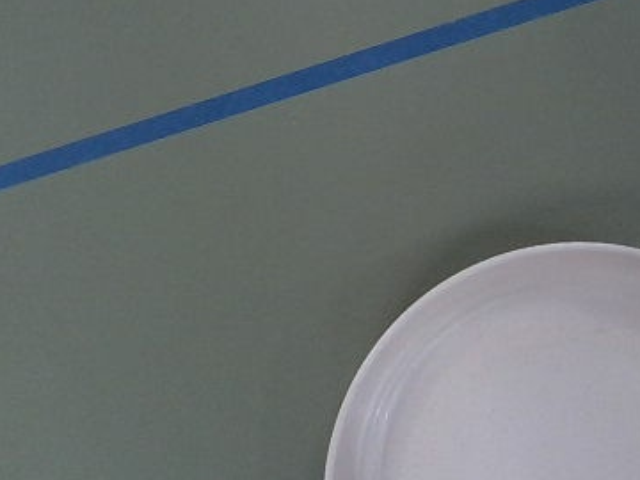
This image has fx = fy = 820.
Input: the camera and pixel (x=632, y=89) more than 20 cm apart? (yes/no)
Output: yes
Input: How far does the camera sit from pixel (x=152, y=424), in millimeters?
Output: 357 mm
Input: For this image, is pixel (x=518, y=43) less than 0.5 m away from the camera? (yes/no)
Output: yes
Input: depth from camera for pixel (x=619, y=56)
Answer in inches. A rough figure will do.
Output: 13 in
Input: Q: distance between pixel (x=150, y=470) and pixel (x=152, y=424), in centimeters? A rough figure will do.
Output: 2 cm
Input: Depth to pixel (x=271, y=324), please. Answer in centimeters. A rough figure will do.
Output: 35 cm
